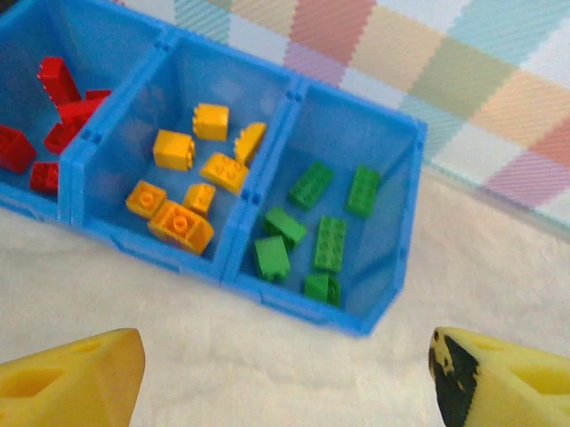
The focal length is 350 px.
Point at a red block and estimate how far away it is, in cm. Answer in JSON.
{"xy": [16, 150], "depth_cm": 37.3}
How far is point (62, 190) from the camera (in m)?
0.310
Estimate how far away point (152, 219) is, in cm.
37.9
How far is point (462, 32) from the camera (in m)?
0.380
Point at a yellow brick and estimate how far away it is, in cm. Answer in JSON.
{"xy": [220, 169], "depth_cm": 42.4}
